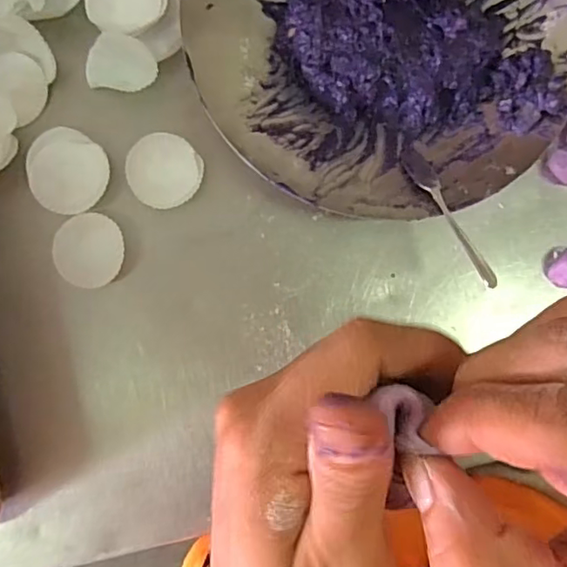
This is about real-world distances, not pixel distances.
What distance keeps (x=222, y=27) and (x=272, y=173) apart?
0.13 metres

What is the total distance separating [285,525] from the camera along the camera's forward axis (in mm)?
154

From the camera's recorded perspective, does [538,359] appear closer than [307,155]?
Yes

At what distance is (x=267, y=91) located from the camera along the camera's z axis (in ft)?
1.50

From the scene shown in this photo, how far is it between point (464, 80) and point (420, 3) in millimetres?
69

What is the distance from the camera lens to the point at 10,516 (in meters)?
0.49

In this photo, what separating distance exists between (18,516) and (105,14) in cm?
41.6

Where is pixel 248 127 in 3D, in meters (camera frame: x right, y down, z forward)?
(-0.026, -0.121, 0.438)

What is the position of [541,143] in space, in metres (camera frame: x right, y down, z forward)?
(0.202, -0.110, 0.426)

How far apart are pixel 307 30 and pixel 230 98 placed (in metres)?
0.08

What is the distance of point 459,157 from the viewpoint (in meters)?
0.45

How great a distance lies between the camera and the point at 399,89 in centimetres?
44.3

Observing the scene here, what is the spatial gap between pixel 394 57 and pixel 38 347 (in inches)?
14.51

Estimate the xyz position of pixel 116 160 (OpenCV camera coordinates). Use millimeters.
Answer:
(-136, -102, 477)

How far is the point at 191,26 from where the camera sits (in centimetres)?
43.2

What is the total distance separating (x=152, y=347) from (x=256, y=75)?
23.9 cm

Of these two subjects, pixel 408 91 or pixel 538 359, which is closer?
pixel 538 359

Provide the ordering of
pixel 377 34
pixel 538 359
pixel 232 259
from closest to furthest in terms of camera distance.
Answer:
pixel 538 359 < pixel 377 34 < pixel 232 259

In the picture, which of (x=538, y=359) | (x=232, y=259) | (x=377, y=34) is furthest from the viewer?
(x=232, y=259)

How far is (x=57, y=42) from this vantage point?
47.8 centimetres

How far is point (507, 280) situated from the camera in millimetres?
488

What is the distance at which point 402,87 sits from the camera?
44.2 centimetres

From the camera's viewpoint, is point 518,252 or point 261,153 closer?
point 261,153
